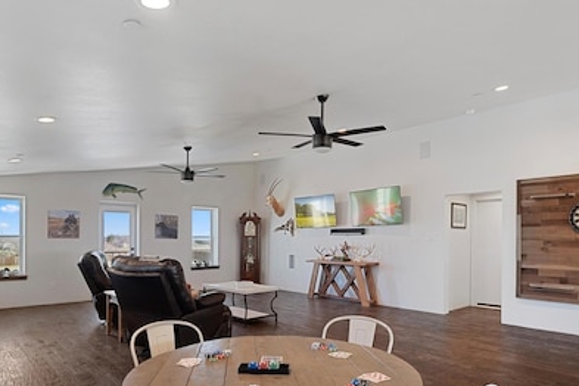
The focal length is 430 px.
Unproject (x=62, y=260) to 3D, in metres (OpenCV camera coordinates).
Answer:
(-4.35, 1.32, 8.25)

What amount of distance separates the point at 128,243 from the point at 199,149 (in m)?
3.33

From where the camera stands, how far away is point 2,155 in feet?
18.2

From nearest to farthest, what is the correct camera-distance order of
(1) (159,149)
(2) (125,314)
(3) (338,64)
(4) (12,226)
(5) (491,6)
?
(5) (491,6)
(3) (338,64)
(2) (125,314)
(1) (159,149)
(4) (12,226)

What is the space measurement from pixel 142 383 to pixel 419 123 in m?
5.95

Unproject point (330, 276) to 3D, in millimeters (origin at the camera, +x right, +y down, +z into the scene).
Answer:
(853, 1734, 8646)

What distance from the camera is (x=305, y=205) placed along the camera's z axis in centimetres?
940

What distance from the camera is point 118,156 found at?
6862mm

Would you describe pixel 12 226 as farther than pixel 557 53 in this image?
Yes

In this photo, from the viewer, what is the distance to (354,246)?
8.41 meters

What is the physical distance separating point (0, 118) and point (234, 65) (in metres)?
2.21

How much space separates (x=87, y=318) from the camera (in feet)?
21.6

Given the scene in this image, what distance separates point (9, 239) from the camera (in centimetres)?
787

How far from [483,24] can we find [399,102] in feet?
6.55

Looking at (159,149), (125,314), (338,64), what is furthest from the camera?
(159,149)

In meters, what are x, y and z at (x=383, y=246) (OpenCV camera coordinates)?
(1.75, 1.02, 7.83)

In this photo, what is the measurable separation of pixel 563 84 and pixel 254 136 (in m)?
3.97

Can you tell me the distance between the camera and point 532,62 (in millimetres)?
4160

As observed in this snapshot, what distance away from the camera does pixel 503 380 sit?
141 inches

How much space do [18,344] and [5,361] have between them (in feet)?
2.67

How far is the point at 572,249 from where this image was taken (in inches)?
209

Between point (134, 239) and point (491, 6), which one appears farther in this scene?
point (134, 239)

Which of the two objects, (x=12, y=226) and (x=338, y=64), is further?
(x=12, y=226)
